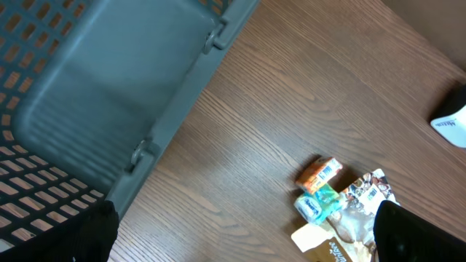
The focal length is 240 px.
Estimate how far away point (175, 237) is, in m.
0.430
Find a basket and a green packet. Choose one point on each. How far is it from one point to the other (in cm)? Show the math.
Basket: at (111, 61), depth ≈ 40.8 cm
Green packet: at (316, 204), depth ≈ 42.2 cm
Gap across the image ≈ 44.1 cm
Depth gap = 42.2 − 40.8 = 1.4 cm
Straight-line distance = √(gap across the image² + depth gap²) = √(44.1² + 1.4²) = 44.1 cm
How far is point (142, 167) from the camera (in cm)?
16.4
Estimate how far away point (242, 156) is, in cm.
44.7
